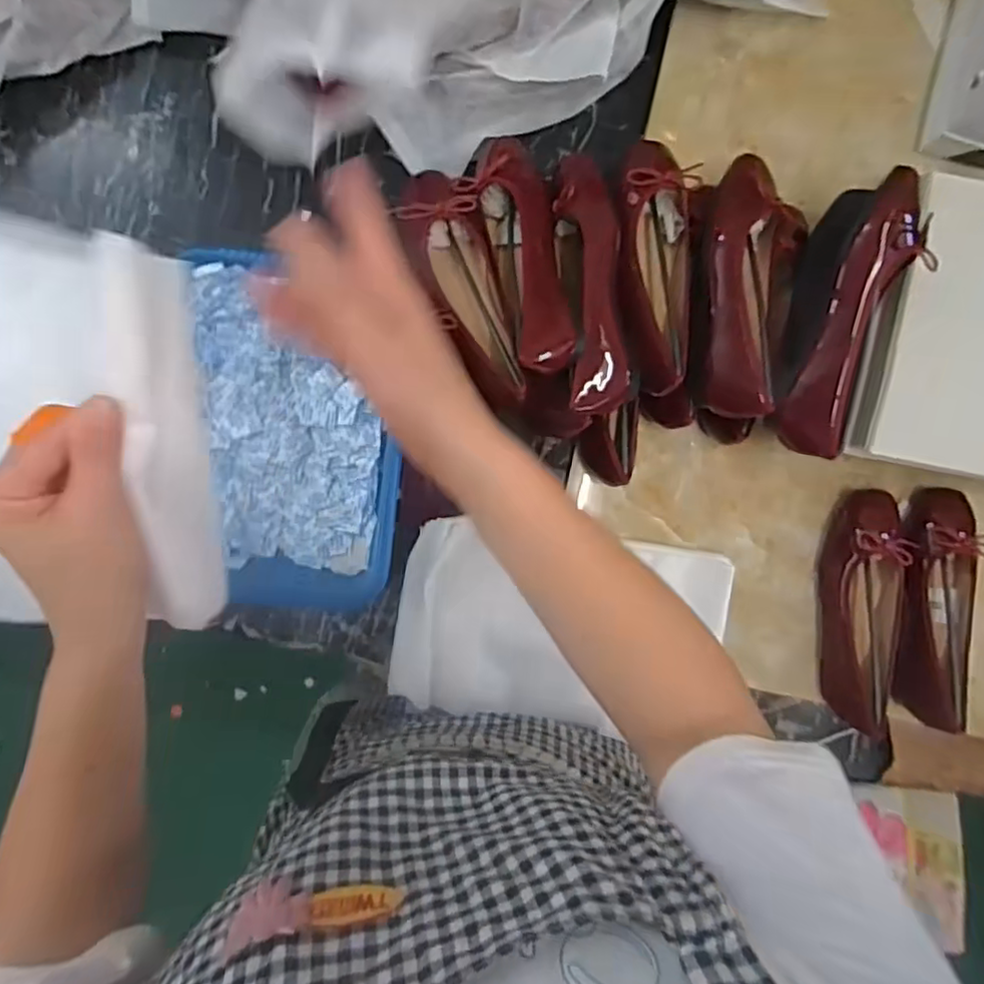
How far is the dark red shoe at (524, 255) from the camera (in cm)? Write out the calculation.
Opposite edges: (497, 140), (554, 373)
True size across the line of sight ≈ 22.4 cm
Size in pixels = √((554 - 497)² + (373 - 140)²) = 240 px
Focal length ≈ 650 px
Depth = focal length · true size / size in pixels = 650 · 22.4 / 240 = 60.7 cm
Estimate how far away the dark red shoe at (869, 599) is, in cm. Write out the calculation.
Opposite edges: (872, 488), (844, 721)
True size across the line of sight ≈ 24.7 cm
Size in pixels = √((872 - 844)² + (721 - 488)²) = 235 px
Depth = focal length · true size / size in pixels = 650 · 24.7 / 235 = 68.3 cm
